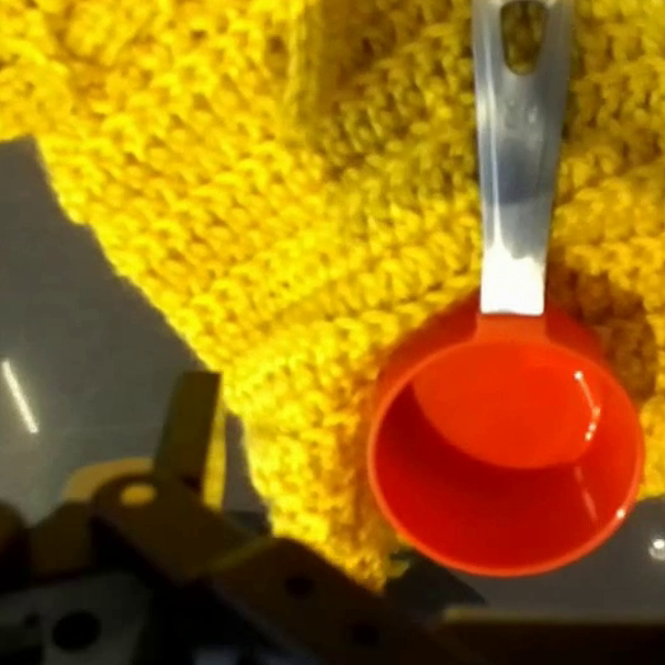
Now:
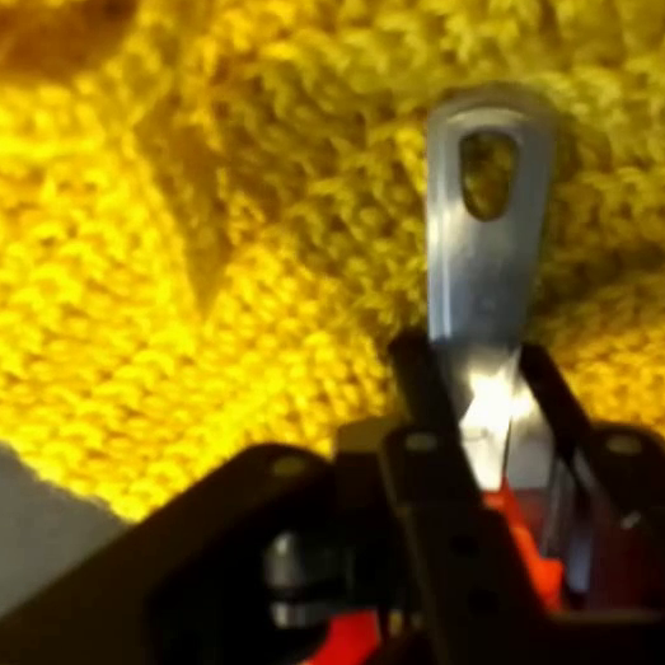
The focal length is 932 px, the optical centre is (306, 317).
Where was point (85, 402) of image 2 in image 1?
[180, 202]
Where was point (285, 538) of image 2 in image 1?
on the gripper
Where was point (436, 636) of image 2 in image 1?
on the gripper
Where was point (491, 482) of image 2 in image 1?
[520, 312]
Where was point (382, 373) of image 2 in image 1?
[448, 202]
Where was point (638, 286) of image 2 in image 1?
out of view
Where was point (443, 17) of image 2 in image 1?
out of view
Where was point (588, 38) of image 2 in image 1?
out of view
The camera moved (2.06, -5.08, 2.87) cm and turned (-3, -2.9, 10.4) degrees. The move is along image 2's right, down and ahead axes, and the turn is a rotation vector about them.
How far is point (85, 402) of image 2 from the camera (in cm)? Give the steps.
In image 1: (180, 202)
Lens distortion: small
With the camera's turn undone = (180, 202) rotated by (3, 2.9, -10.4) degrees = (204, 174)
Parallax in y = 174 - 402 = -228 px
Pixels from centre = 174 - 317 = -143 px
Depth = (focal length * move down - pixels from centre * move ahead) / parallax = (932 * (-5.08) - (-143) * 2.87) / (-228) = (-4734.56 - (-410.41)) / (-228) = -4324.15 / (-228) = 19.0 cm
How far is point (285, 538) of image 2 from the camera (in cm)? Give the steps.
In image 1: it moves with the camera, so can't triangulate
Estimated depth: about 11.3 cm
